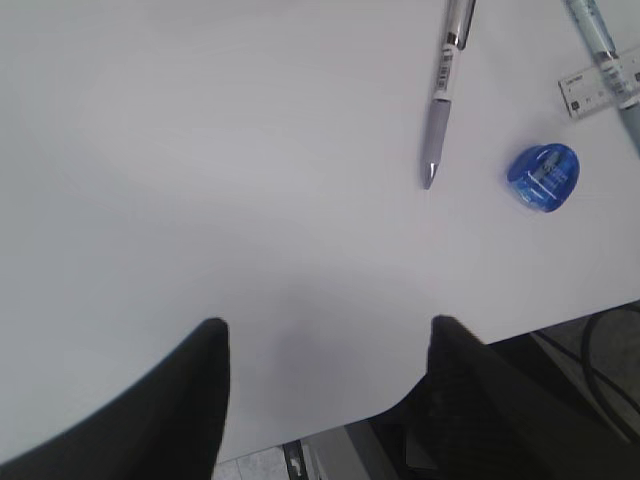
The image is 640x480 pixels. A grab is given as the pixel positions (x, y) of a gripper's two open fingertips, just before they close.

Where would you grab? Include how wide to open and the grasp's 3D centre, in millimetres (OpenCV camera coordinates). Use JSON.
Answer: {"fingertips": [[540, 227], [541, 127]], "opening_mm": 65, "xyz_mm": [143, -30, 323]}

